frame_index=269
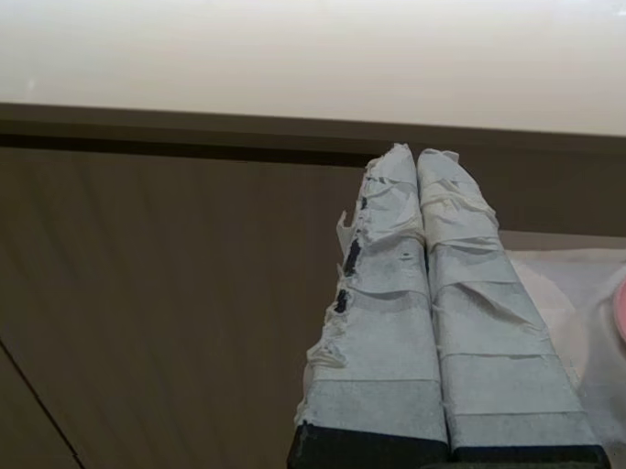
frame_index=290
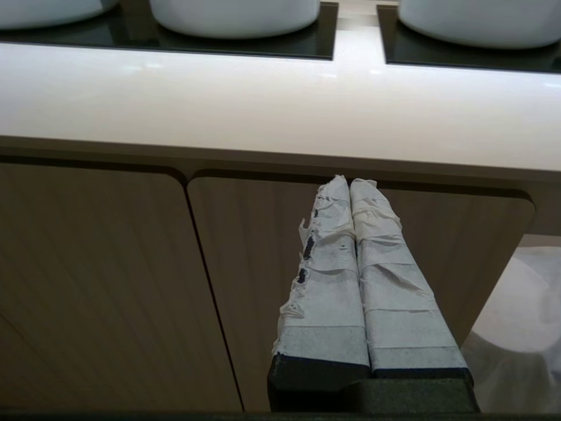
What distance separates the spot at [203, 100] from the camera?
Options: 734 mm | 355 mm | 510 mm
510 mm

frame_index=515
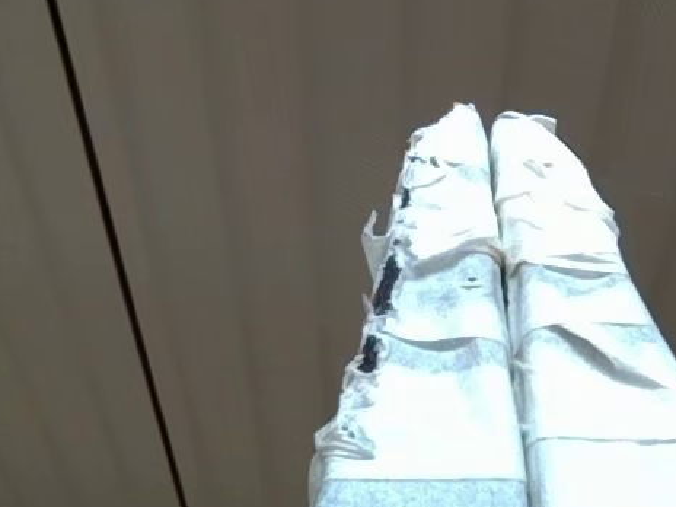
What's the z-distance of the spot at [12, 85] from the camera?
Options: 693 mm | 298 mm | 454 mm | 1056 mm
454 mm

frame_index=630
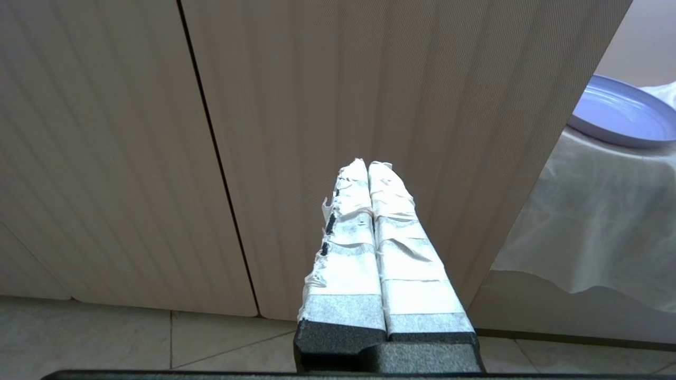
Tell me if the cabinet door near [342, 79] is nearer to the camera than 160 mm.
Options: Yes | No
No

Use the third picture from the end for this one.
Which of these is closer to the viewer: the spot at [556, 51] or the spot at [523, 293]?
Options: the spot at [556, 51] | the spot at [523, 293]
the spot at [556, 51]

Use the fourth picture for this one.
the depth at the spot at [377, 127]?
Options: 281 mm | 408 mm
408 mm

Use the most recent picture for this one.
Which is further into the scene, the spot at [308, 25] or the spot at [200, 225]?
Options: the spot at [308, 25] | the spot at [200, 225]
the spot at [200, 225]

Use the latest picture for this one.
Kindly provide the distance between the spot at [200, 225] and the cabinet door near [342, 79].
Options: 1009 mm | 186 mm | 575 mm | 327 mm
327 mm

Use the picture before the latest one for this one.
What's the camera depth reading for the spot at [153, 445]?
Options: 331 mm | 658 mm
658 mm

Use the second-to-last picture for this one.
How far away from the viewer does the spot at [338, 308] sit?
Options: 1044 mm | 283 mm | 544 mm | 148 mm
544 mm

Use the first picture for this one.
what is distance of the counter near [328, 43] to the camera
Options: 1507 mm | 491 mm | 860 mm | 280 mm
491 mm

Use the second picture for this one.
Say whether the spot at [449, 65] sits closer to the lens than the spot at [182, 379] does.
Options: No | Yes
Yes

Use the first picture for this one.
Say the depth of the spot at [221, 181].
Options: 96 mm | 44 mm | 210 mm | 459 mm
459 mm

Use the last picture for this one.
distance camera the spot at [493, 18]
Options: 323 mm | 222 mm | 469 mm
323 mm

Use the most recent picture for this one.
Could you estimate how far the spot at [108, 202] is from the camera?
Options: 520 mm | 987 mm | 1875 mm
520 mm

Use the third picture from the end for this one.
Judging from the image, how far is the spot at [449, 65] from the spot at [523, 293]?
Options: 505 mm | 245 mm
505 mm

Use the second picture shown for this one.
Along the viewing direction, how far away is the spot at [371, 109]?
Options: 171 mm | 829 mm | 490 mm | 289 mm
490 mm

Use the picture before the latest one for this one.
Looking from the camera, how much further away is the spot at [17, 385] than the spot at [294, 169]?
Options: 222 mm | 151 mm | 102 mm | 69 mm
151 mm

